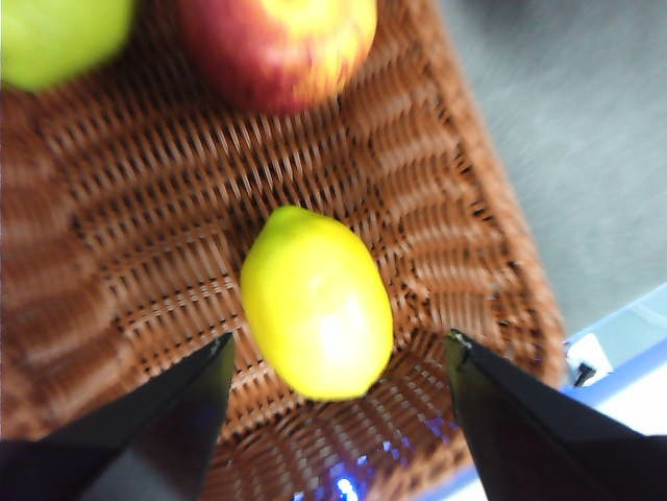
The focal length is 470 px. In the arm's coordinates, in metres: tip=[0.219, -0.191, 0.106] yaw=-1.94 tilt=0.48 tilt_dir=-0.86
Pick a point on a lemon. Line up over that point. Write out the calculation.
Lemon: pixel (317, 302)
Going straight down, the gripper lands at: (313, 331)
Gap right in the picture ≈ 0.002 m
Gap up in the picture ≈ 0.011 m
Picture right, in the arm's axes = (cos(yaw), sin(yaw)) = (cos(-1.94), sin(-1.94)) = (-0.361, -0.933)
Picture up, in the arm's axes = (-sin(yaw), cos(yaw)) = (0.933, -0.361)
Move = gap right × picture right + gap up × picture up = 0.002 × (-0.361, -0.933) + 0.011 × (0.933, -0.361) = (0.010, -0.006) m
Goal = tip + move = (0.219, -0.191) + (0.010, -0.006) = (0.229, -0.197) m
Length of the move = √(0.010² + (-0.006)²) = 0.012 m
Lined up before the move (within 0.02 m)? 0.012 < 0.02, so yes
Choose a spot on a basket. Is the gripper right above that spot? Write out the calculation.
Basket: pixel (437, 210)
Going straight down, the gripper lands at: (313, 331)
Gap right in the picture ≈ 0.061 m
Gap up in the picture ≈ 0.050 m
Picture right, in the arm's axes = (cos(yaw), sin(yaw)) = (cos(-1.94), sin(-1.94)) = (-0.361, -0.933)
Picture up, in the arm's axes = (-sin(yaw), cos(yaw)) = (0.933, -0.361)
Move = gap right × picture right + gap up × picture up = 0.061 × (-0.361, -0.933) + 0.050 × (0.933, -0.361) = (0.025, -0.075) m
Goal = tip + move = (0.219, -0.191) + (0.025, -0.075) = (0.244, -0.266) m
Length of the move = √(0.025² + (-0.075)²) = 0.079 m
Lined up (within 0.02 m)? 0.079 ≥ 0.02, so no
